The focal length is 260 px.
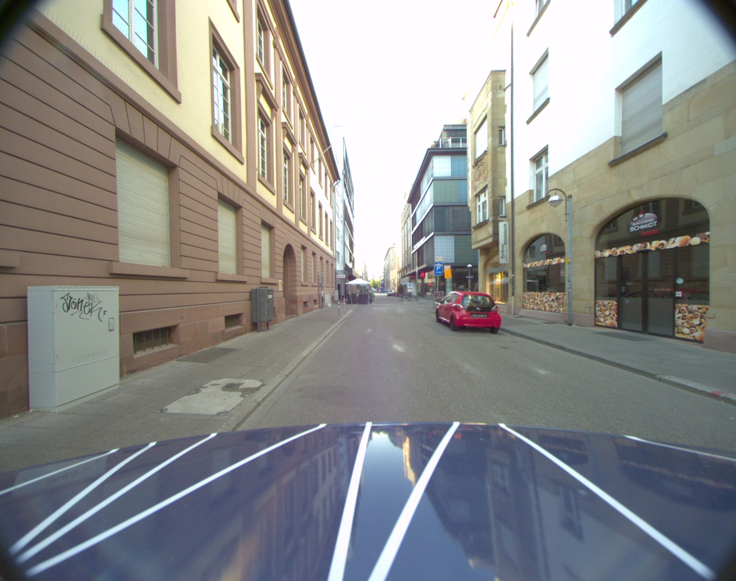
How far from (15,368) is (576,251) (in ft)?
42.9

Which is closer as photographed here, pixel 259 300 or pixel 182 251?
pixel 182 251

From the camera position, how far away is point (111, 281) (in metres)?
4.02

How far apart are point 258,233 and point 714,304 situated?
12.2 meters

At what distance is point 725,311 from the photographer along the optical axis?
527 cm

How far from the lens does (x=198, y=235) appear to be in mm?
6107

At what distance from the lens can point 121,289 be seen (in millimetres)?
4242

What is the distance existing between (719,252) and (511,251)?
26.8 feet

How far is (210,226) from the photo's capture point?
6566 millimetres

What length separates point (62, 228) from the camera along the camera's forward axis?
11.3ft

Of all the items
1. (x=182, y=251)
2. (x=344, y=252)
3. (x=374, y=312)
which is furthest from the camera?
(x=344, y=252)

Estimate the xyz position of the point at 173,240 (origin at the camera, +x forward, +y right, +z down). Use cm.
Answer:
(540, -410, -110)

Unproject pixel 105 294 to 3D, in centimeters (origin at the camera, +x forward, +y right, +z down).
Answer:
(398, -407, 2)

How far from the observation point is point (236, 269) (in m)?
8.05

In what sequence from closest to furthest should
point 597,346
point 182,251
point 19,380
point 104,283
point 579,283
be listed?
point 19,380 → point 104,283 → point 182,251 → point 597,346 → point 579,283

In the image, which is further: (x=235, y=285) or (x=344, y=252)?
(x=344, y=252)

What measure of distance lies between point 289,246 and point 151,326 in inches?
342

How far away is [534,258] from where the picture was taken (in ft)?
41.6

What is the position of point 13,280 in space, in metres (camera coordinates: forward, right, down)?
(2.97, -4.09, -0.14)

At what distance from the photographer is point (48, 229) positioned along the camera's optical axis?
3.28 meters

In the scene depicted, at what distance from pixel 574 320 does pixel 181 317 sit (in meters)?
11.9

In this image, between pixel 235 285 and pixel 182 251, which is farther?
pixel 235 285

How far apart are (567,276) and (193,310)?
39.1ft
